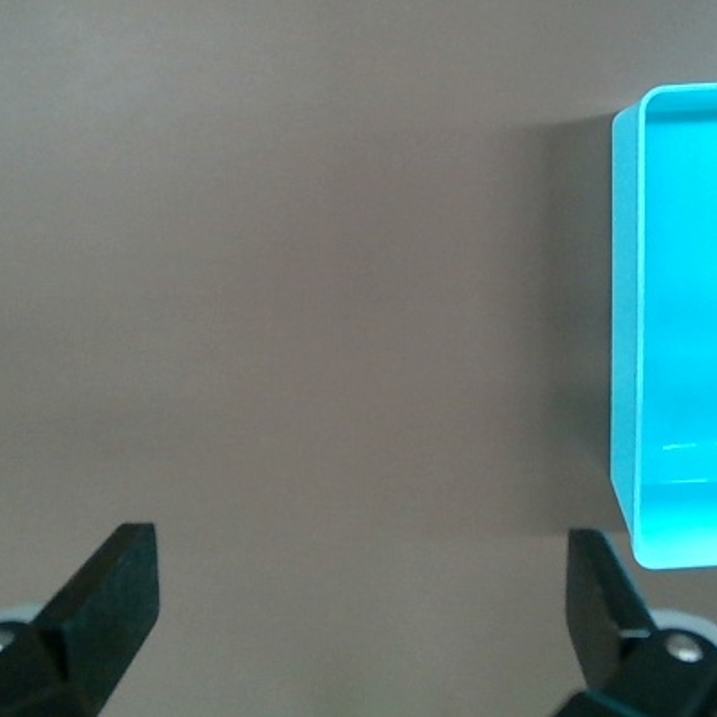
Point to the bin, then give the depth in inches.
[622, 394], 20 inches
